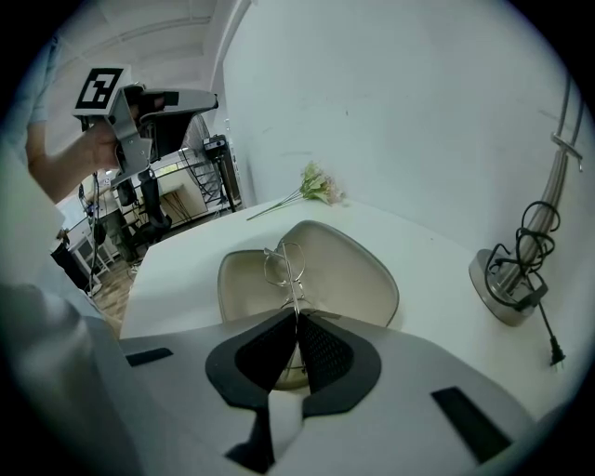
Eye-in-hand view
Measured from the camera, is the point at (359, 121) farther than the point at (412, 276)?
yes
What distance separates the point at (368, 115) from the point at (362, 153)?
distance from the point at (368, 115) to the point at (362, 153) is roughly 0.100 m
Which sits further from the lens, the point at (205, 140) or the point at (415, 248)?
Comparing how far the point at (415, 248) and the point at (205, 140) are from the camera, the farther is the point at (205, 140).
